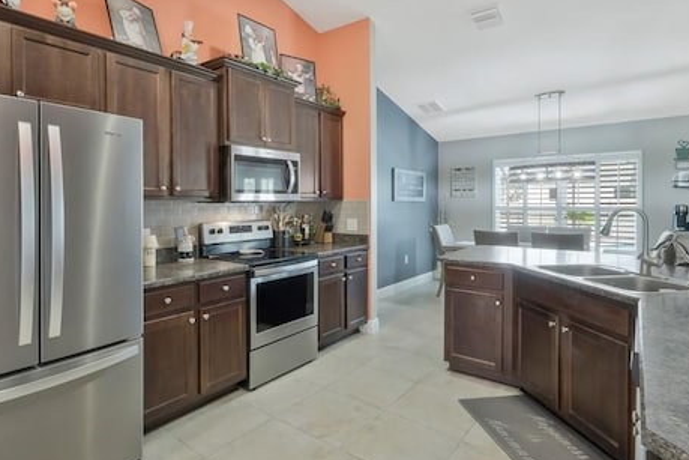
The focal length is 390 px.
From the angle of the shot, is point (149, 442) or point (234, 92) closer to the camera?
point (149, 442)

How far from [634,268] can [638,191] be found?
13.2 feet

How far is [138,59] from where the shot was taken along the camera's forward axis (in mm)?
2412

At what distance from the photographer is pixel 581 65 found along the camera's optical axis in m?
4.31

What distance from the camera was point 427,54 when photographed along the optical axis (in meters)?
4.33

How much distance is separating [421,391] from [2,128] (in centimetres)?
280

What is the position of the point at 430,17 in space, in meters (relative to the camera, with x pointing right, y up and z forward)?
(0.82, 2.07, 3.69)

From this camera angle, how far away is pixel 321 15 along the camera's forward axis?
3.97 metres

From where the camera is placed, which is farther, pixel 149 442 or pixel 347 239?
pixel 347 239

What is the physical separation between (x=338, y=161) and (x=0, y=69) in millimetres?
2864

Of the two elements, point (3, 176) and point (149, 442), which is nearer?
point (3, 176)

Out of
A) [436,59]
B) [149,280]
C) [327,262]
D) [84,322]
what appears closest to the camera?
[84,322]

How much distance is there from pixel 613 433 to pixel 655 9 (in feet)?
11.2

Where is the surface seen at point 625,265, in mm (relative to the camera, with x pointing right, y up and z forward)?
(1893, -227, 2738)

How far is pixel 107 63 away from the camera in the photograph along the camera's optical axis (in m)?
2.24

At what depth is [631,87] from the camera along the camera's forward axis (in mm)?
4858

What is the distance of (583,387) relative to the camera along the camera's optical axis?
225 cm

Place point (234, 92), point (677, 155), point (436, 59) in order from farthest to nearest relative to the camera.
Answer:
1. point (677, 155)
2. point (436, 59)
3. point (234, 92)

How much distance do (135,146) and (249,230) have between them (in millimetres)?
1706

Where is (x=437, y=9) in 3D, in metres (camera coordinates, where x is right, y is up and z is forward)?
(0.86, 2.06, 3.56)

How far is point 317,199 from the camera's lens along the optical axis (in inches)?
154

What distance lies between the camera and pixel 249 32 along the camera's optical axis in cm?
351

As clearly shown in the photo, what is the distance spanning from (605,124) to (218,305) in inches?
247
